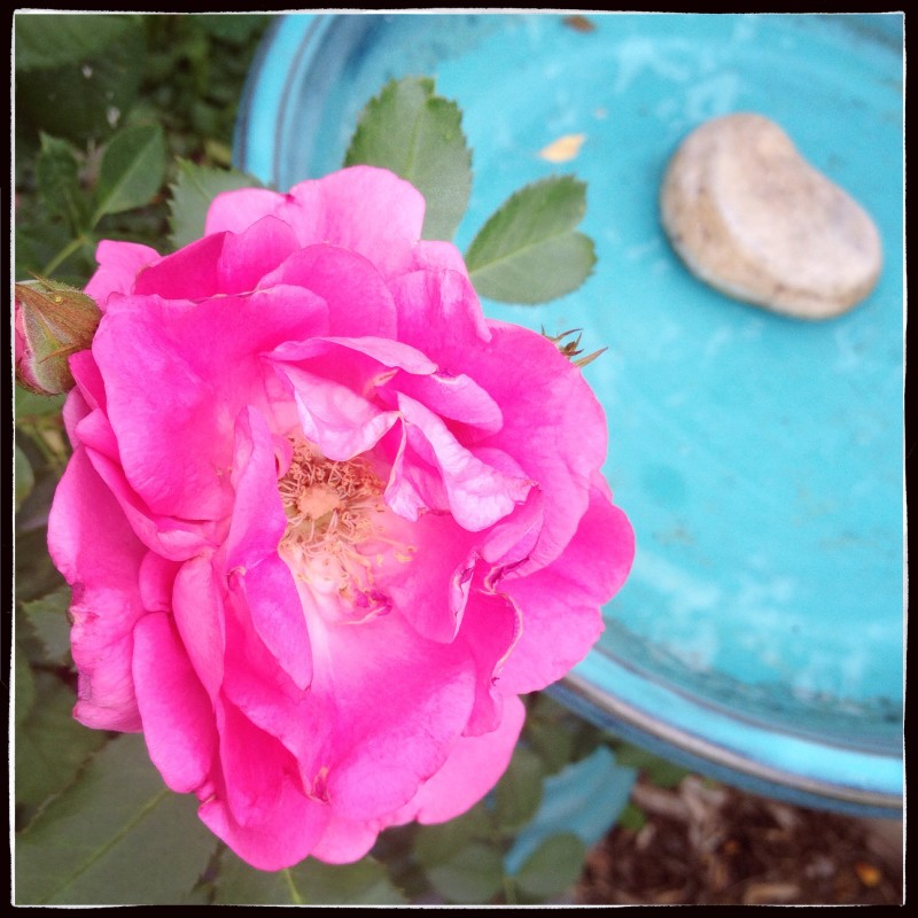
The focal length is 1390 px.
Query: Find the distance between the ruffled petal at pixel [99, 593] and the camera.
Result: ~16.3cm
